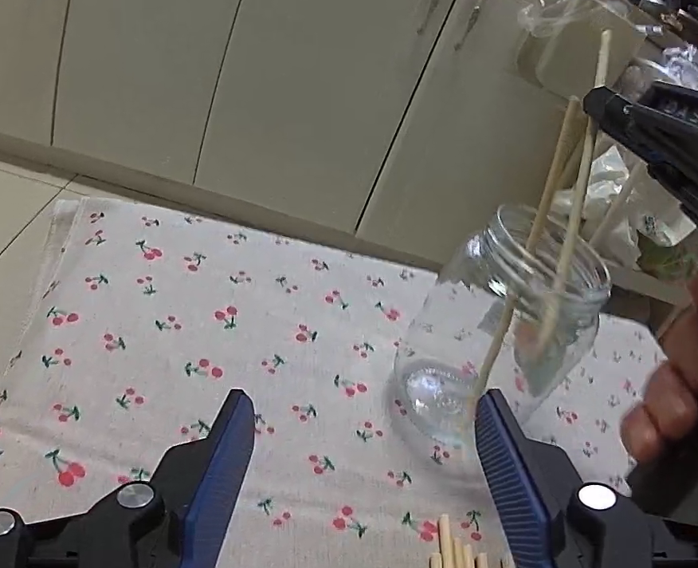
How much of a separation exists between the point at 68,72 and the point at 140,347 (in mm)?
933

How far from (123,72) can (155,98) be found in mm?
91

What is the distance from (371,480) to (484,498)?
64mm

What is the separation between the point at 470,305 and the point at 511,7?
79.6cm

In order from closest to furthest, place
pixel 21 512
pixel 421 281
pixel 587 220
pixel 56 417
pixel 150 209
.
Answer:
pixel 21 512, pixel 56 417, pixel 150 209, pixel 421 281, pixel 587 220

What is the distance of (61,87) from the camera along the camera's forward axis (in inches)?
34.61

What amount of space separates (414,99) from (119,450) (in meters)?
0.87

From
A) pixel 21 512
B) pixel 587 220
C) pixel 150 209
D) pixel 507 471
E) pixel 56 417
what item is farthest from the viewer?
pixel 587 220

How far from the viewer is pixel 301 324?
29.1 centimetres

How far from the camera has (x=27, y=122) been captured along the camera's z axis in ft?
3.03

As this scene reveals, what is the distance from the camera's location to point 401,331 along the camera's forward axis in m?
0.32

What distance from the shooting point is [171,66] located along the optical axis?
2.839ft

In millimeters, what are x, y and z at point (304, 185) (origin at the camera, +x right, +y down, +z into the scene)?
(-95, -210, 1033)

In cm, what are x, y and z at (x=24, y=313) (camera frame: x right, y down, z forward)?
(-55.5, 5.3, 70.6)

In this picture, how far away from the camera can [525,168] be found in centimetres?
95.9

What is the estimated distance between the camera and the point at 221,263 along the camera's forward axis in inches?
12.03

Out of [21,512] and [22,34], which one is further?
[22,34]

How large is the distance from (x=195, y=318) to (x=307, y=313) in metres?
0.07

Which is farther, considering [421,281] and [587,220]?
[587,220]

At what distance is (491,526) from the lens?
22.2 centimetres

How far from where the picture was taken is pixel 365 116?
931 millimetres

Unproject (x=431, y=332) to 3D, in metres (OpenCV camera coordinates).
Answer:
(0.041, 0.024, 0.240)
